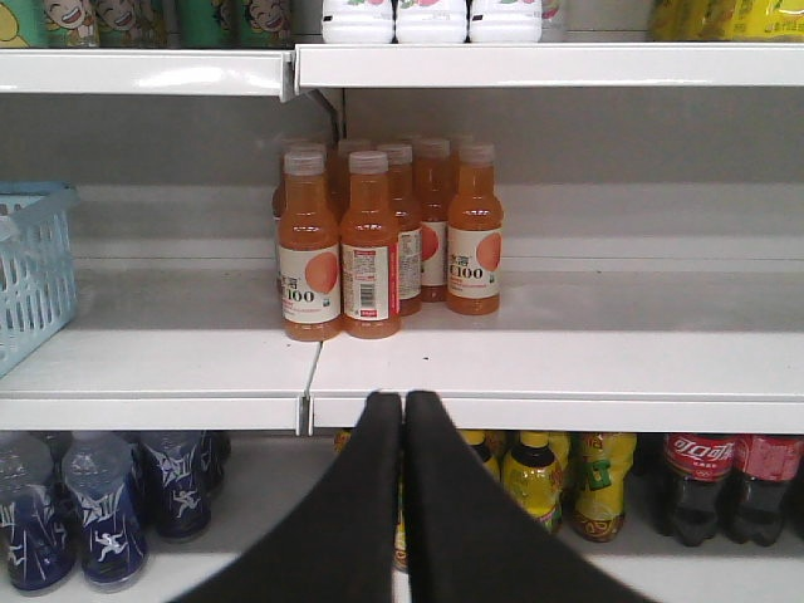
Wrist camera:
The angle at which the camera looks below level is 23°.
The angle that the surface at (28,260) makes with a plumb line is 7°.
